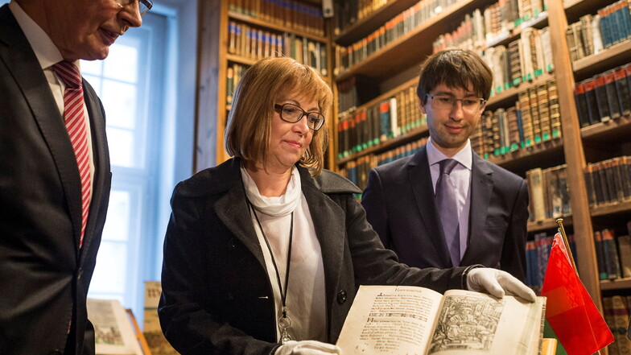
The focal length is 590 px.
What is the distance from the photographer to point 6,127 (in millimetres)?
1060

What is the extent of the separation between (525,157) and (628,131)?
484mm

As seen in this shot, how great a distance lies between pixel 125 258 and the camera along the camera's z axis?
4.31 meters

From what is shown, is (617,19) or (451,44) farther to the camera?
(451,44)

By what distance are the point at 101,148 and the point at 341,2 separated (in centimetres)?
372

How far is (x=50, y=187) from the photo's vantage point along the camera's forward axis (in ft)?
3.56

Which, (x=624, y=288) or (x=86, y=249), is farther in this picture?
(x=624, y=288)

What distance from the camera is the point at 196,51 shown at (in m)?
4.26

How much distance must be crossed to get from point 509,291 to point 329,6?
357 cm

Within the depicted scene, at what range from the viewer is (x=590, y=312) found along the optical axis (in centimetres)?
141

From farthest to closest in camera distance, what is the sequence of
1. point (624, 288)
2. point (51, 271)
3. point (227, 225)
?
point (624, 288), point (227, 225), point (51, 271)

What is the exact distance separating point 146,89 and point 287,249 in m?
3.54

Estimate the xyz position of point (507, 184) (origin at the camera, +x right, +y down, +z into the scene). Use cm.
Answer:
(71, 3, 216)

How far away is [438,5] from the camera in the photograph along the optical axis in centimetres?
370

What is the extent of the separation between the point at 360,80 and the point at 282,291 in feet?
10.4

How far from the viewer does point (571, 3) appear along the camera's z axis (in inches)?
113

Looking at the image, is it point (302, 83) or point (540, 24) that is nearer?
point (302, 83)

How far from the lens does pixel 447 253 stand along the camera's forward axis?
199cm

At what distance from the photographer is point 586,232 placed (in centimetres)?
264

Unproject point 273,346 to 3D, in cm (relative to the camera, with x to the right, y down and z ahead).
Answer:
(-9, 35, 121)

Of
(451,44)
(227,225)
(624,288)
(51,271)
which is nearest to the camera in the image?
(51,271)

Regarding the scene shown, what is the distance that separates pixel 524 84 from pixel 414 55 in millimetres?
1246

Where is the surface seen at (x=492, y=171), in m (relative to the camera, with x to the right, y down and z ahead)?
(0.66, -0.02, 2.18)
